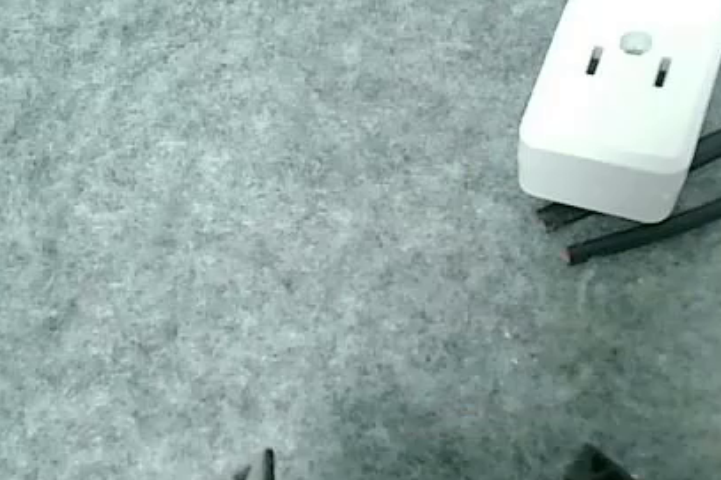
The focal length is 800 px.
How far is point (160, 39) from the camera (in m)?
0.186
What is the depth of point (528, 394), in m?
0.151
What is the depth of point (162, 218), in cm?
17.3
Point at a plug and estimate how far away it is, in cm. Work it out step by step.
Pixel: (615, 112)
Endpoints: (551, 46), (709, 95)
Apparent span = sqrt((709 - 551)^2 + (95 - 46)^2) = 165 px
Actual span: about 2.8 cm
Distance = focal length * actual span / apparent span = 800 * 2.8 / 165 = 13.6 cm
